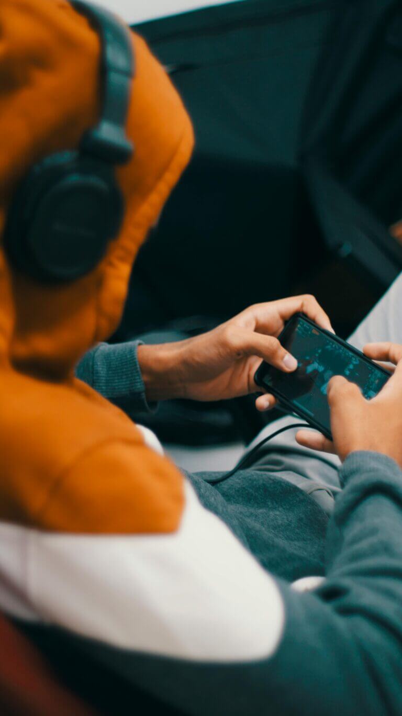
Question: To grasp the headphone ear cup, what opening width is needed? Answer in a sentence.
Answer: The breadth of the headphone ear cup is about 8.6 cm.

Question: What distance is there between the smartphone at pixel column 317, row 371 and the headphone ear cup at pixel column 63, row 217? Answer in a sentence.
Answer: The smartphone at pixel column 317, row 371 and the headphone ear cup at pixel column 63, row 217 sit about 37.7 cm from each other.

